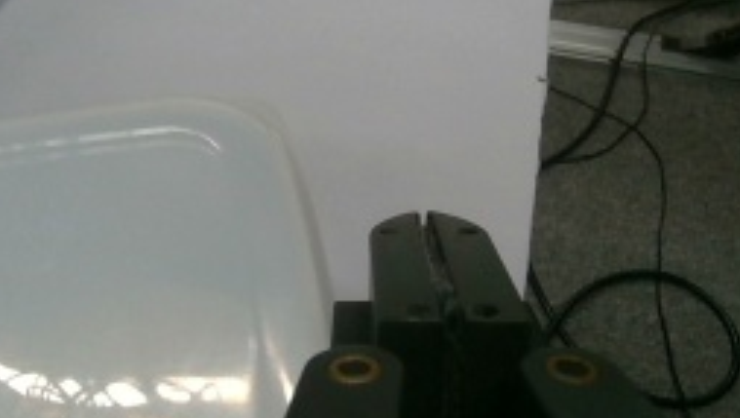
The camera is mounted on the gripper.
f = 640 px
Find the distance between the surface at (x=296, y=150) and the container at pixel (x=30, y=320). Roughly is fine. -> 101 mm
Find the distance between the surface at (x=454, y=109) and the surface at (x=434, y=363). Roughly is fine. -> 172 mm
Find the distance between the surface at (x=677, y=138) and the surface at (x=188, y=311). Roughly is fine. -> 995 mm
